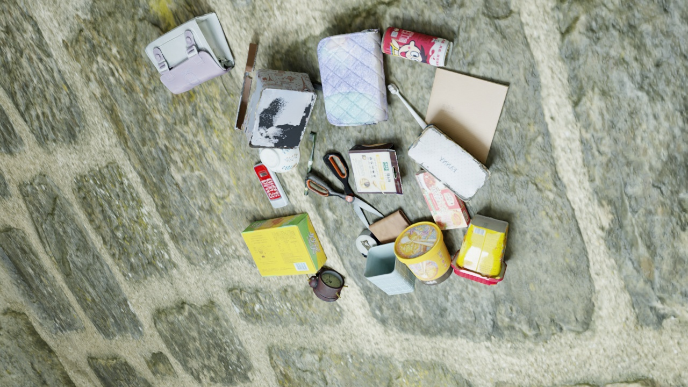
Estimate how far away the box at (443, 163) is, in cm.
103.7
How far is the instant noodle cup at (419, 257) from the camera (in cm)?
116.4
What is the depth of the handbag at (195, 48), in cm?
122.9
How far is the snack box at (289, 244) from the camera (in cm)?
140.3
